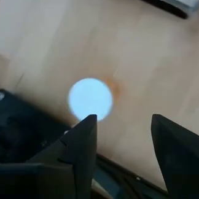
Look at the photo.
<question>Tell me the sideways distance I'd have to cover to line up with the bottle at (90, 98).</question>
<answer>left 2.5 centimetres</answer>
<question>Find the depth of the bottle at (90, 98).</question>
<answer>19.7 centimetres</answer>
